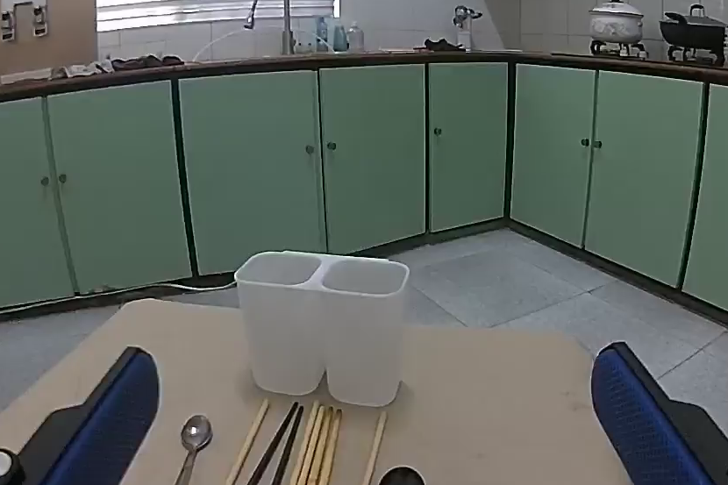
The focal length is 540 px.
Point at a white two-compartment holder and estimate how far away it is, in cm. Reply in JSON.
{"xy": [318, 316], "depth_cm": 45.5}
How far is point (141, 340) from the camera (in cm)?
57.6
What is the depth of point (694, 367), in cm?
125.6
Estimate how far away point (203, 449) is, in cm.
40.8
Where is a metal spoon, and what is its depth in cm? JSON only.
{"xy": [196, 434], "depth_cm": 42.2}
